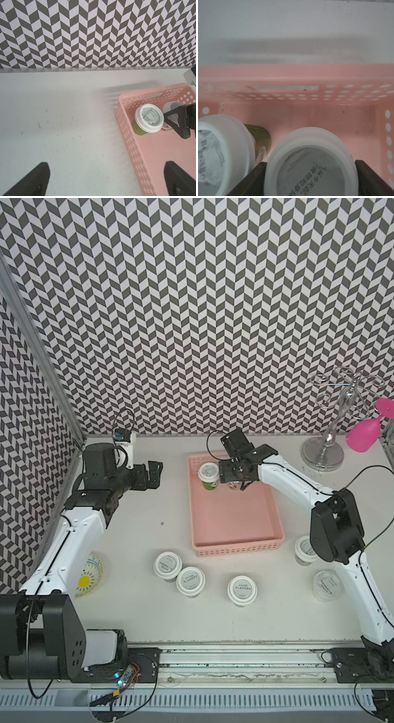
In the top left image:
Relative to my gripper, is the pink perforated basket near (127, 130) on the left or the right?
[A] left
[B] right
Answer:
B
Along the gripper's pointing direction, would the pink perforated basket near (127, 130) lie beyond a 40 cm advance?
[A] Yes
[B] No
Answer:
B
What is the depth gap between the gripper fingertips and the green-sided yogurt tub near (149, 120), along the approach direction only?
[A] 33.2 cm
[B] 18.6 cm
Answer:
B
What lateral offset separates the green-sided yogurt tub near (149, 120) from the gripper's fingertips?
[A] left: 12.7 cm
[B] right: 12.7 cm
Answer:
B
